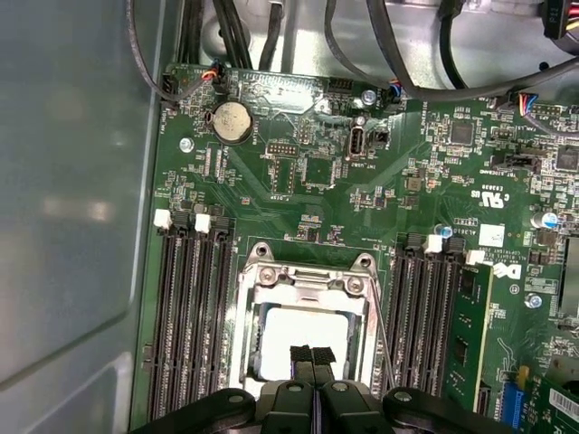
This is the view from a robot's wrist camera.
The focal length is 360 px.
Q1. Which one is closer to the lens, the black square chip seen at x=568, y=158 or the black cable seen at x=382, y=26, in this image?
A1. the black cable

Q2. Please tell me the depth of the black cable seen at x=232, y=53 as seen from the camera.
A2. 20.2 cm

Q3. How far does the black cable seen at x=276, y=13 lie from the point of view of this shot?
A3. 20.5 cm

